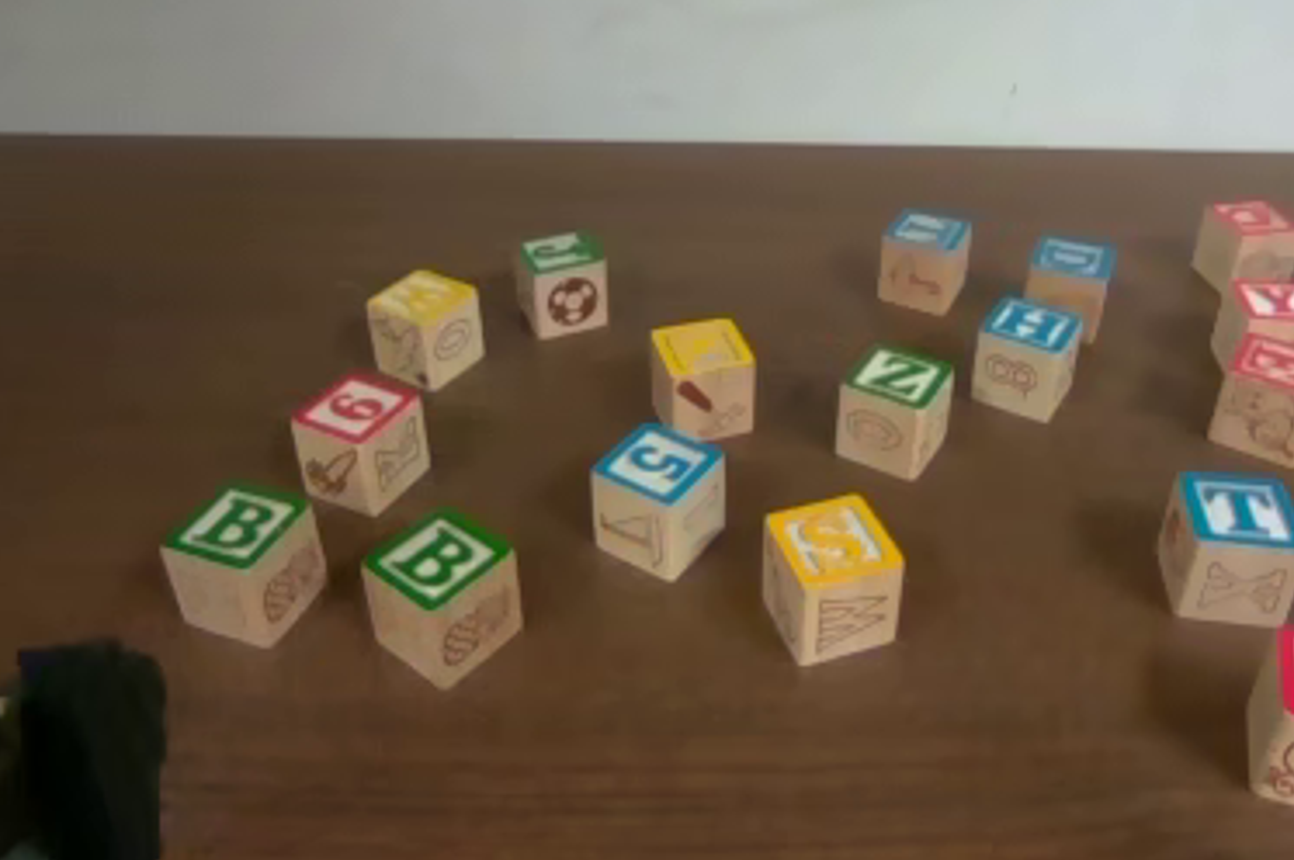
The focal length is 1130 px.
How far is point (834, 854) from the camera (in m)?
0.26
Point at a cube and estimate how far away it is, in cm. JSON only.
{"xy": [248, 570], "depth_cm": 30.2}
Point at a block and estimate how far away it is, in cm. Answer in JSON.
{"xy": [442, 573], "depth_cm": 30.0}
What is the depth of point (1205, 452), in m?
0.39
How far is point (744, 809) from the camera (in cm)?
27.4
